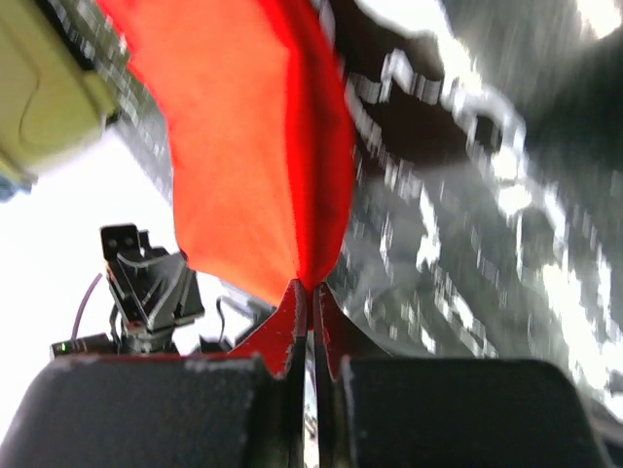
Judging by eye, the spot at pixel [172, 122] is 29.6 centimetres from the camera.
As for the spot at pixel [96, 175] and the spot at pixel [363, 242], the farther away is the spot at pixel [96, 175].
Of the spot at pixel [175, 425] and the spot at pixel [468, 185], the more distant from the viewpoint is the spot at pixel [468, 185].
The spot at pixel [166, 159] is at a depth of 51.2 centimetres.
The spot at pixel [78, 99] sits 53.2 centimetres from the camera.
